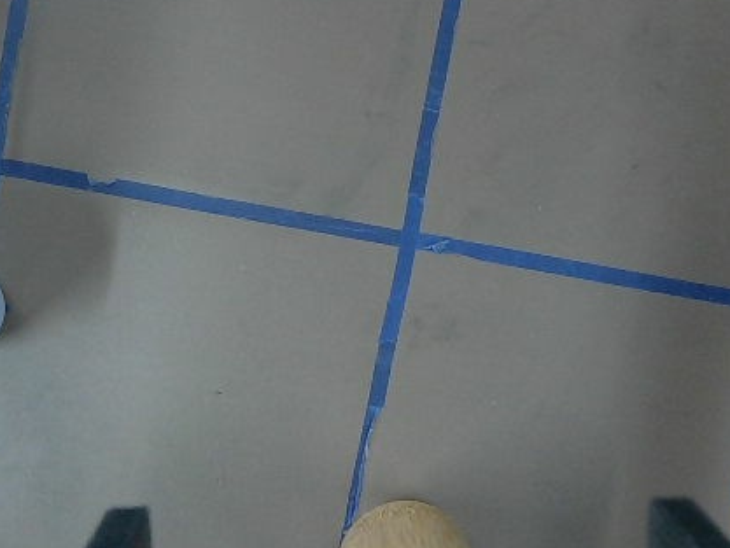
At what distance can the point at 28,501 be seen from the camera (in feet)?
1.587

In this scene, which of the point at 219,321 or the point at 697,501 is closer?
the point at 219,321

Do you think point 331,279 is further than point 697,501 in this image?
No

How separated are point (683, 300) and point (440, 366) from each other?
0.491 feet

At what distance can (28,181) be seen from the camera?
0.460 meters

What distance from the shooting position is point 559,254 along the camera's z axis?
0.484 metres

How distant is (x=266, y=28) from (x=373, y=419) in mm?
237

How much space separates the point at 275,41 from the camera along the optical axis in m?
0.458

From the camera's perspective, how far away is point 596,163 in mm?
479

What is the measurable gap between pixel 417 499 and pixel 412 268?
0.139 metres

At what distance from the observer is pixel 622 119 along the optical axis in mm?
476

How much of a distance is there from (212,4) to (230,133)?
0.074 metres

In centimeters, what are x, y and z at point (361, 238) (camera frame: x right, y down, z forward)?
(-0.2, -2.1, 47.6)

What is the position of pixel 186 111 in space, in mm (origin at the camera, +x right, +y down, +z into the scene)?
(-103, -94, 460)

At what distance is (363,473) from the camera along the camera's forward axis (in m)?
0.494

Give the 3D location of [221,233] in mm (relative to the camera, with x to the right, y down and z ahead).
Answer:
(-83, -23, 470)

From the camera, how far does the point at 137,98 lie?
18.02 inches

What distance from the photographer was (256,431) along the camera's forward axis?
1.596 feet

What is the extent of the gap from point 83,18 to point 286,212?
16.0cm

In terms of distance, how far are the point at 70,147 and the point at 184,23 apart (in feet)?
0.318
